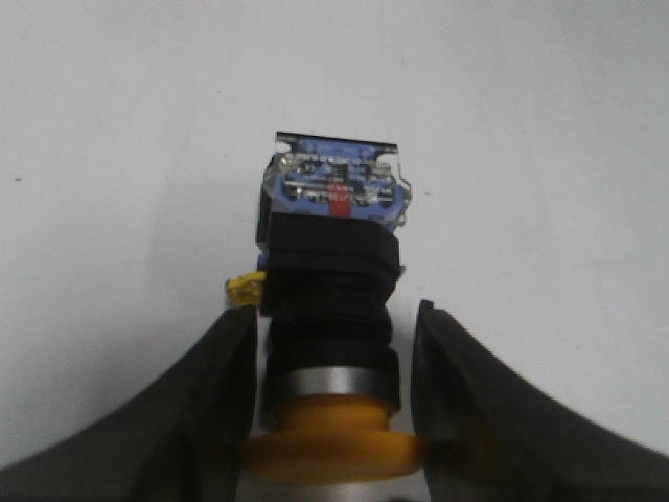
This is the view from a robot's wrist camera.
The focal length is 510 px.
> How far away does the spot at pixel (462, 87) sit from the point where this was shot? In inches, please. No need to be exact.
7in
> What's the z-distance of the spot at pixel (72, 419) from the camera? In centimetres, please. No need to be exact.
12cm
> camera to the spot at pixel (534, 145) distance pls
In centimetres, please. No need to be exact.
18cm
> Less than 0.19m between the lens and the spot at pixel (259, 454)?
Yes
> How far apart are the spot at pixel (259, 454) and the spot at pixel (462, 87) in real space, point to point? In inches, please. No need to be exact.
6in
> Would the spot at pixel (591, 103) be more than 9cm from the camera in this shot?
Yes
